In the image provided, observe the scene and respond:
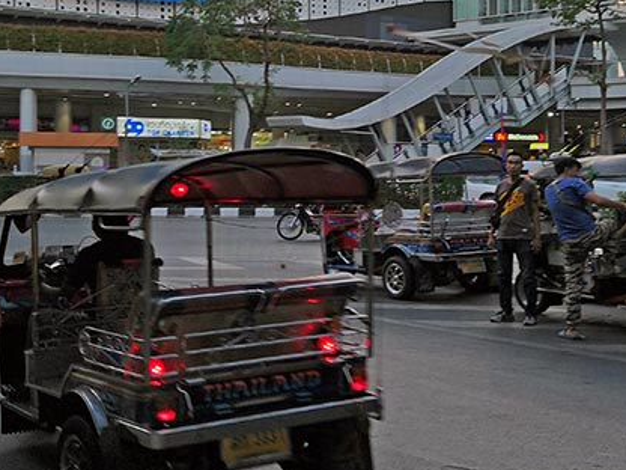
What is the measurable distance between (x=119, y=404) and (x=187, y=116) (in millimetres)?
59555

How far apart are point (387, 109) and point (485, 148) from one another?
5368 millimetres

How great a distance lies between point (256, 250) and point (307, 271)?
1197 cm

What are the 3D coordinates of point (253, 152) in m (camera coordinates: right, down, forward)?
(-0.29, -0.41, 5.45)

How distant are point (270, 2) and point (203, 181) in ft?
113

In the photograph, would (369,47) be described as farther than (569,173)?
Yes

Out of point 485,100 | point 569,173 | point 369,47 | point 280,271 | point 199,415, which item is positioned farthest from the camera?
point 369,47

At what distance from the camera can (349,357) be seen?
5.83m

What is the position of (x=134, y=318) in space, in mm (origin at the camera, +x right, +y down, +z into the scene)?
(-886, 408, 5548)

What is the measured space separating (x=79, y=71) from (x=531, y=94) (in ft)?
70.1

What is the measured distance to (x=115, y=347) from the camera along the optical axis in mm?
5647

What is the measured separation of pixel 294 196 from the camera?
5.82 metres

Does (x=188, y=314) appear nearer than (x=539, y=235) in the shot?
Yes

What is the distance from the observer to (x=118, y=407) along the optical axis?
18.0ft

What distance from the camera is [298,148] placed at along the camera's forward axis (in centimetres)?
549

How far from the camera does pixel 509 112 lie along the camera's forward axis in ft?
159

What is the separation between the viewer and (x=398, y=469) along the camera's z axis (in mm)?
6454

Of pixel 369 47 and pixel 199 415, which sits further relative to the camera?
pixel 369 47

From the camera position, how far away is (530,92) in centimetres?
4896

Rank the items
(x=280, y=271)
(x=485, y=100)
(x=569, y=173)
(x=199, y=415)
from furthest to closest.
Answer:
(x=485, y=100) > (x=569, y=173) > (x=280, y=271) > (x=199, y=415)

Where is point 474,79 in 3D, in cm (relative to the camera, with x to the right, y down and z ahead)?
(822, -791, 5468)

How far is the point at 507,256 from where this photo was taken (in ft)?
40.2

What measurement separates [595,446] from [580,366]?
278 cm
